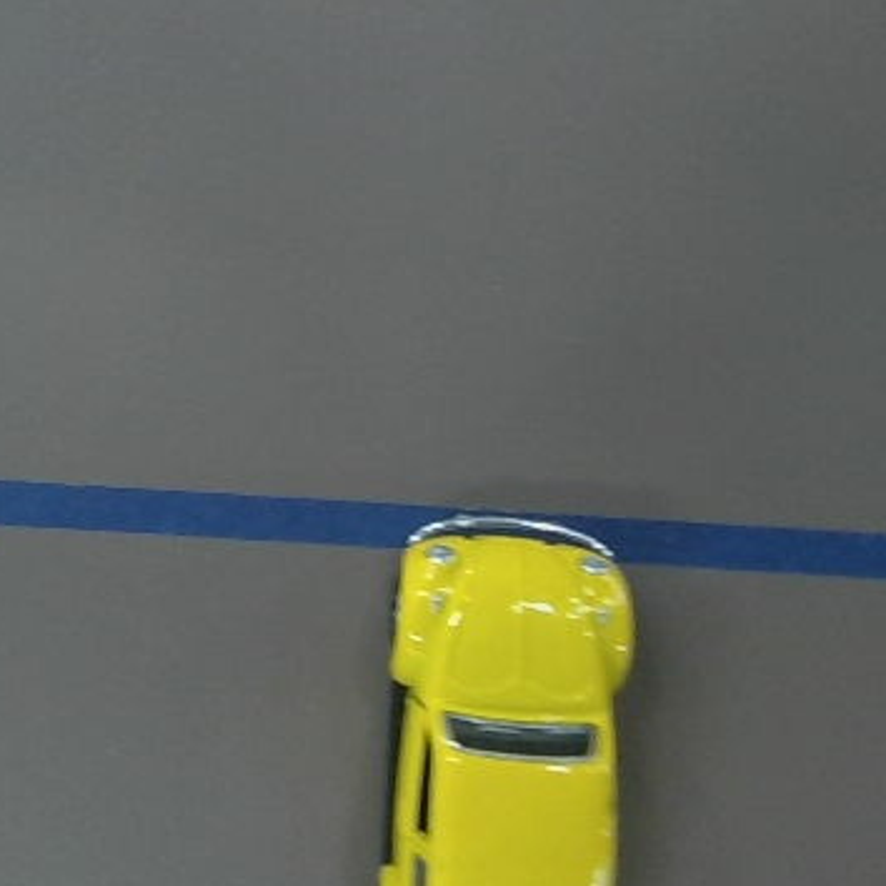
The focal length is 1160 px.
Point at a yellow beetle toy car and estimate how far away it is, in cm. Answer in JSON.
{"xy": [516, 624], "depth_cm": 23.2}
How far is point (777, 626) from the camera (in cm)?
25.8
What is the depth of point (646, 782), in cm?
25.6
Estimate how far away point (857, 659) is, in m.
0.257
